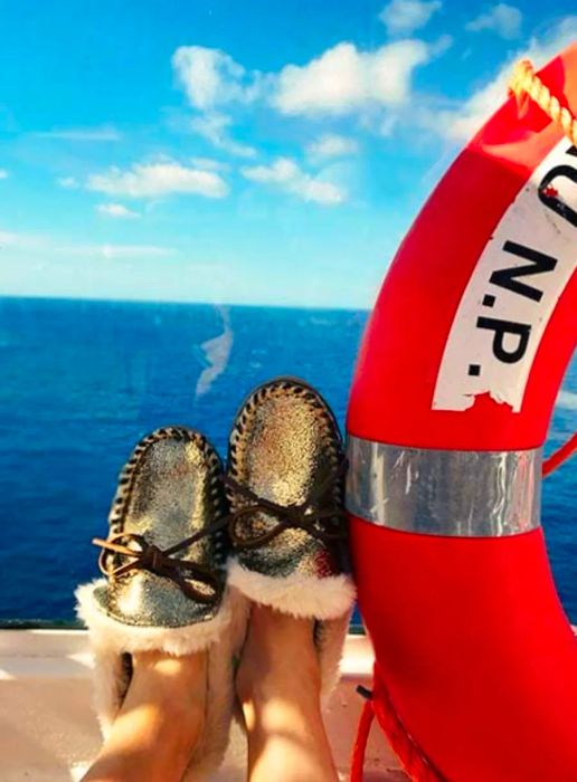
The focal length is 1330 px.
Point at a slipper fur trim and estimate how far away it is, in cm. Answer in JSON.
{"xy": [144, 635], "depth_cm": 88.6}
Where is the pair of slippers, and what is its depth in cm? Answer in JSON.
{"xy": [224, 549], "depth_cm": 93.7}
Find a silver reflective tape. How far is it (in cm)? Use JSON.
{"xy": [443, 488], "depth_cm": 83.3}
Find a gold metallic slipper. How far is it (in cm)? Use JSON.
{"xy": [292, 512], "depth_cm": 92.0}
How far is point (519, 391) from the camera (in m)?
0.821
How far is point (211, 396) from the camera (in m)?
1.199
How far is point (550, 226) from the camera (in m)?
0.802
